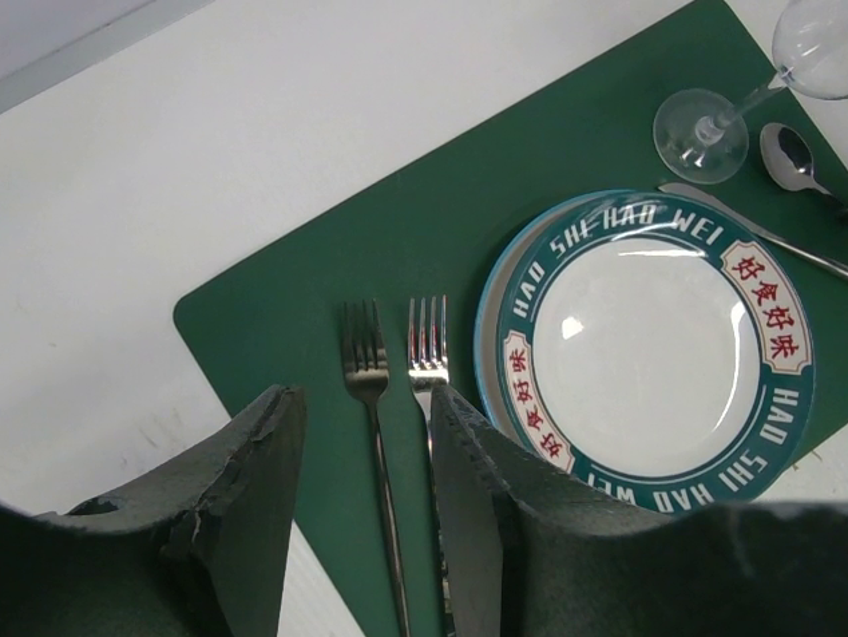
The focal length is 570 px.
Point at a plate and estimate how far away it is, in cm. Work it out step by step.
Position in the image: (644, 351)
Opposite edges: (490, 278), (808, 413)
Span in the image = sqrt((808 - 490)^2 + (413 - 278)^2) = 345 px
Physical span ≈ 21.1 cm
Depth = focal length * physical span / span in the image = 570 * 21.1 / 345 = 34.9 cm
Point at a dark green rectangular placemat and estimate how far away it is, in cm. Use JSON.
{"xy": [411, 241], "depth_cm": 36.7}
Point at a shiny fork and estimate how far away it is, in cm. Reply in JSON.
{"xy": [364, 348], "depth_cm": 35.5}
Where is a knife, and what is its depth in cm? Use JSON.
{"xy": [676, 188], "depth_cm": 37.8}
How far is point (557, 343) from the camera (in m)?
0.35
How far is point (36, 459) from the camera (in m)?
0.34
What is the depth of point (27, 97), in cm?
36.0
